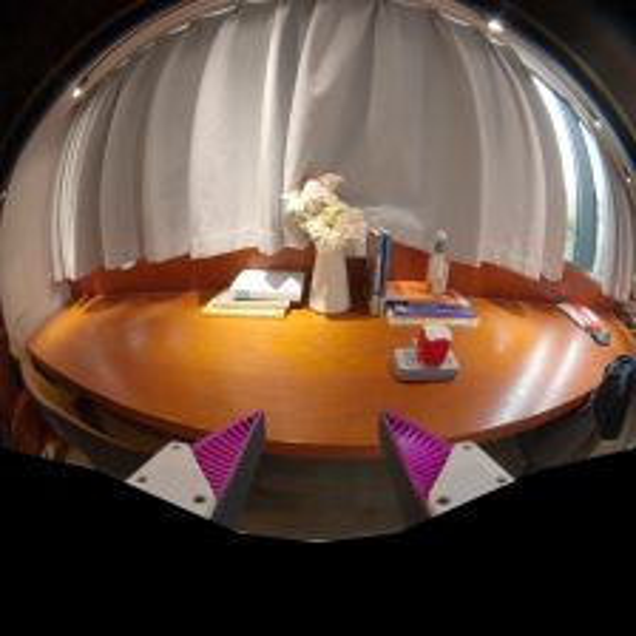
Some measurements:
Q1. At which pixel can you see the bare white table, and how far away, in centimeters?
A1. I can't find the bare white table in this picture.

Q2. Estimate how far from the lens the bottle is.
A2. ~66.0 cm.

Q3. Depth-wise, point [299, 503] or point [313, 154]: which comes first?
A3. Point [313, 154].

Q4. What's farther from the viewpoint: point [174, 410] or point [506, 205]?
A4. Point [506, 205].

